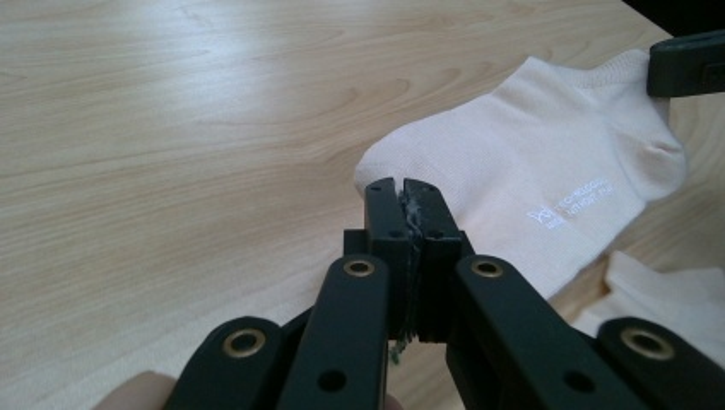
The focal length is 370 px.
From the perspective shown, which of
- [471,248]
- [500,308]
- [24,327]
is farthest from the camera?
[24,327]

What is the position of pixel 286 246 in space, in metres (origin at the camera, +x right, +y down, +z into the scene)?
(-0.034, 0.018, 0.165)

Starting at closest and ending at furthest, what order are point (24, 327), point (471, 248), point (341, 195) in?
point (471, 248), point (24, 327), point (341, 195)

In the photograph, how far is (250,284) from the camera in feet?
0.499

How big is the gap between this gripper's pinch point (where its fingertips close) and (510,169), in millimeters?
56

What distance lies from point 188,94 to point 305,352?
0.190m

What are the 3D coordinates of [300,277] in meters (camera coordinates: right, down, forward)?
(-0.027, 0.031, 0.158)

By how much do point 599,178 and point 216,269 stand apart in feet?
0.517

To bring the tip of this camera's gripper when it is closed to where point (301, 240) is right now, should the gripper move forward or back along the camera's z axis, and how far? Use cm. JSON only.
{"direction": "forward", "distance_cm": 5.5}

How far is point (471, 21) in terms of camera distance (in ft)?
1.075

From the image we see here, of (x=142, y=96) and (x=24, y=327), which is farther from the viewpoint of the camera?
(x=142, y=96)

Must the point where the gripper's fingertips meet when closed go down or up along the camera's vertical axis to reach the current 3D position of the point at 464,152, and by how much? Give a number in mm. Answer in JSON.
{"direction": "up", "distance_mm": 26}

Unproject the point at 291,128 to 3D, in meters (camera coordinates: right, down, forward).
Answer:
(-0.039, -0.042, 0.205)

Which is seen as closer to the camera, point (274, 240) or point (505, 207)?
point (505, 207)

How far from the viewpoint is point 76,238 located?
0.146 metres

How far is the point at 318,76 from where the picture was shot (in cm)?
23.6

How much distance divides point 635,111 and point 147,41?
263mm

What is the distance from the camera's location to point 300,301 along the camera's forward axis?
153 mm

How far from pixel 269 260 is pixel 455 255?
100 mm

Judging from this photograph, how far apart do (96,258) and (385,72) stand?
0.198m

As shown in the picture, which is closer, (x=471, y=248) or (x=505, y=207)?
(x=471, y=248)

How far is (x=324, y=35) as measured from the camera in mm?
263

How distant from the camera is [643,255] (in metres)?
0.215

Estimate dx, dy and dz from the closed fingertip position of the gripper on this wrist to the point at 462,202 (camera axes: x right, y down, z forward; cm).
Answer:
(2.3, -0.8, 0.7)

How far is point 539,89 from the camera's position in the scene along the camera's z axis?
16.6cm

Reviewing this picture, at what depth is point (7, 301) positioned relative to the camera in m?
0.129

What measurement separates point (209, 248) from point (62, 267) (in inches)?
2.04
